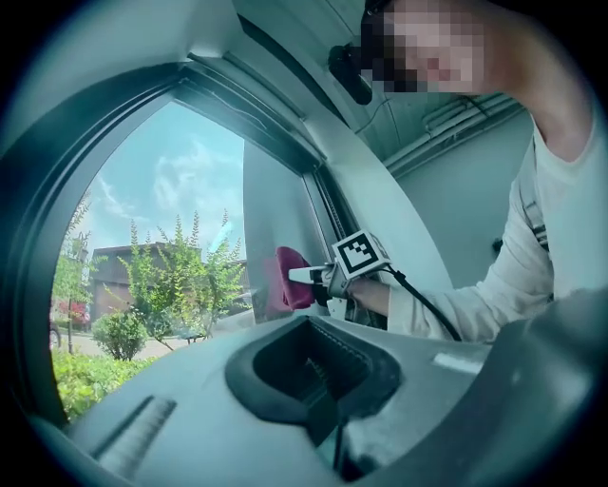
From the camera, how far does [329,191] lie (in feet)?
2.071

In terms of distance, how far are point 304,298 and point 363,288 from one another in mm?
117

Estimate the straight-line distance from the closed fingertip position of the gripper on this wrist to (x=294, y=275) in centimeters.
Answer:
18.3

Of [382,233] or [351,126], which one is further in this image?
[351,126]

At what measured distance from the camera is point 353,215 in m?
0.593

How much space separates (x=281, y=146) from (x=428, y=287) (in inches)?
30.38

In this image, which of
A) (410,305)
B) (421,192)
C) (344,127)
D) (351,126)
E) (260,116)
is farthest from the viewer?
(421,192)

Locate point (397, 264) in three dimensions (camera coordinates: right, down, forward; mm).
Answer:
(329, 78, 455)

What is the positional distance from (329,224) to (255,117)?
48.6cm

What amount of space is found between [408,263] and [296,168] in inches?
25.71

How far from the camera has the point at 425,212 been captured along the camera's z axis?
60.48 inches

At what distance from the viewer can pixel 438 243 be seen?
1390 millimetres

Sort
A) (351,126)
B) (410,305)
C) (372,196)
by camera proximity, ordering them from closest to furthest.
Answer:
(410,305), (372,196), (351,126)

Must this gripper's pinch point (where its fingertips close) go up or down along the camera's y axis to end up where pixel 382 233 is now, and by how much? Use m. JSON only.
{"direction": "up", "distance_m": 0.090}

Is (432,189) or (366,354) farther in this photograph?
(432,189)

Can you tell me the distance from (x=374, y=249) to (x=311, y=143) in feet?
2.099

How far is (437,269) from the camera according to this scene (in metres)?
0.364

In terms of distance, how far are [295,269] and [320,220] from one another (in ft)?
1.192

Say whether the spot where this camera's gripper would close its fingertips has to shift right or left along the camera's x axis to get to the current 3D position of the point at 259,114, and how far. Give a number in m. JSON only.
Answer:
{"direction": "left", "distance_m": 0.168}

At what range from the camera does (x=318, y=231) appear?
612mm

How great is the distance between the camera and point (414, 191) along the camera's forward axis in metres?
1.648

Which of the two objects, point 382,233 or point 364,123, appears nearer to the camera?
point 382,233

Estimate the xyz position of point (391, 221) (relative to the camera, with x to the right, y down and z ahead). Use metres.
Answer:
(0.328, -0.082, 0.489)

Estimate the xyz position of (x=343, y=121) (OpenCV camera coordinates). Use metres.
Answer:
(0.386, -1.219, 1.155)

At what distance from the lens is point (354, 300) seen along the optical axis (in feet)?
0.775

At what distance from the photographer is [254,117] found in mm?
381

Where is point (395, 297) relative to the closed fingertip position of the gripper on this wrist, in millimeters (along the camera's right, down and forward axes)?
(144, 37, 98)
